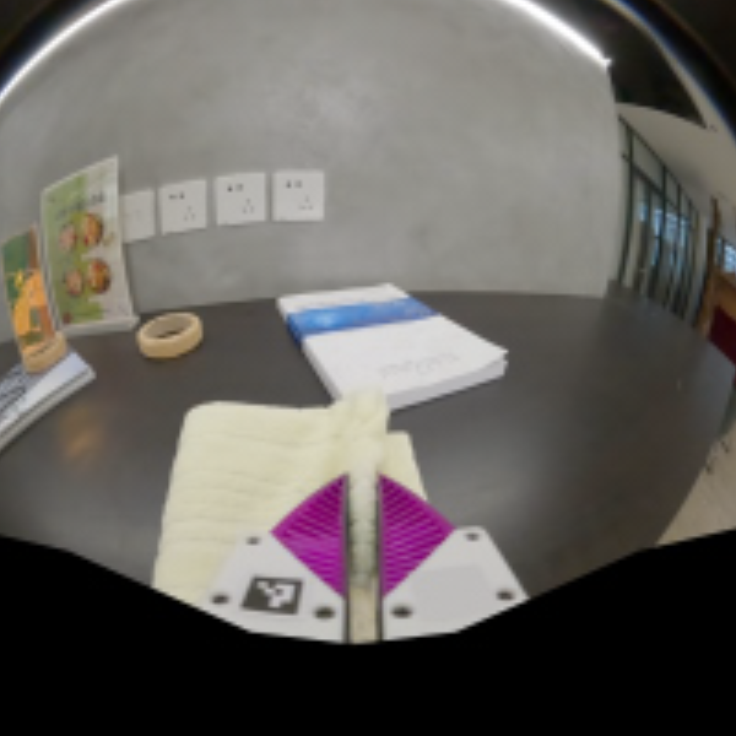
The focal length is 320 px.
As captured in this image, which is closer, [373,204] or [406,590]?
[406,590]

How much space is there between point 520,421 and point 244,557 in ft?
0.972

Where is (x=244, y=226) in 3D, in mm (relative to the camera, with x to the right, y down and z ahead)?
(-210, -242, 485)

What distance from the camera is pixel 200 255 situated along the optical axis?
48.6 centimetres

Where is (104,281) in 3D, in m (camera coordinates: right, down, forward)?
(-0.452, -0.143, 0.398)

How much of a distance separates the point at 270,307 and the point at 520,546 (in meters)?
0.500

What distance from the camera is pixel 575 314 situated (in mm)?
612

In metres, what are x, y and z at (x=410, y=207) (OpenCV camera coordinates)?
(0.082, -0.299, 0.549)

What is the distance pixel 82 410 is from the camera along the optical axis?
0.857ft

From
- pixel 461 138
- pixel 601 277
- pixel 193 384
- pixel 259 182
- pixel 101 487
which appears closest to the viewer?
pixel 101 487

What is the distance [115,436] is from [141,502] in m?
0.098

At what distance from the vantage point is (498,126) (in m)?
0.496

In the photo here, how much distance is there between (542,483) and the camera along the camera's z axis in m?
0.232

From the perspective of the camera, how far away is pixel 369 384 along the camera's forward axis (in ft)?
1.034

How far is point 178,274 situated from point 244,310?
150 millimetres

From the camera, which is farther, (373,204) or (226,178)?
(373,204)

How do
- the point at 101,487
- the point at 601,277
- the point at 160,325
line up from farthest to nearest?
1. the point at 601,277
2. the point at 160,325
3. the point at 101,487

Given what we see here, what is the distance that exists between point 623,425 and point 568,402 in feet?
0.281

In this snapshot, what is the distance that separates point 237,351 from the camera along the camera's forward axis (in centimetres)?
39.9

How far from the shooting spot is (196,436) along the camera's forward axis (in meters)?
0.201

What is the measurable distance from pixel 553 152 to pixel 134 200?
3.005ft

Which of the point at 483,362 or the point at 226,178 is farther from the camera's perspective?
the point at 226,178

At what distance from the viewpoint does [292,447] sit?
21.3 cm
